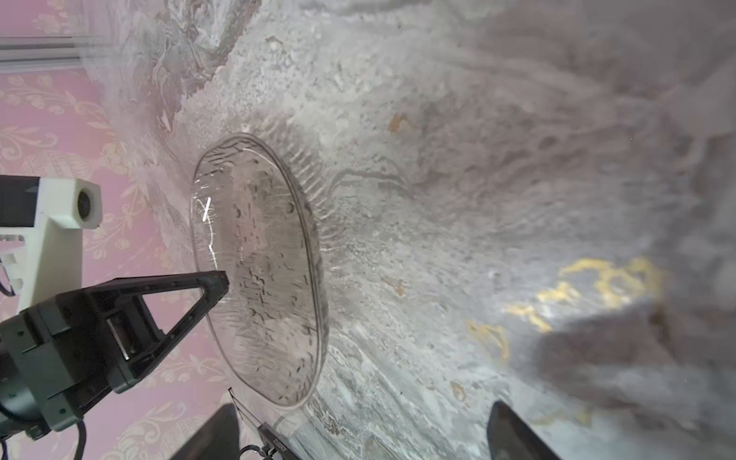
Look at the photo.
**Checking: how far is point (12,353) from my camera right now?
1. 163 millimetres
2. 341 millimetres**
1. 163 millimetres

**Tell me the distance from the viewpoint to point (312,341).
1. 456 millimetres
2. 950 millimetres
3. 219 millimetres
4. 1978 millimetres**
3. 219 millimetres

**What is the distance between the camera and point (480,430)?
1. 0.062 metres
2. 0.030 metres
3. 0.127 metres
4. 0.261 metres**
3. 0.127 metres

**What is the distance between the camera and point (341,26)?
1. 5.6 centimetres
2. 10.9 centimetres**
2. 10.9 centimetres

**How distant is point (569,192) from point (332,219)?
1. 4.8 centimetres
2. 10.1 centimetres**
2. 10.1 centimetres

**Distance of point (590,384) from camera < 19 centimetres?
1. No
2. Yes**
2. Yes

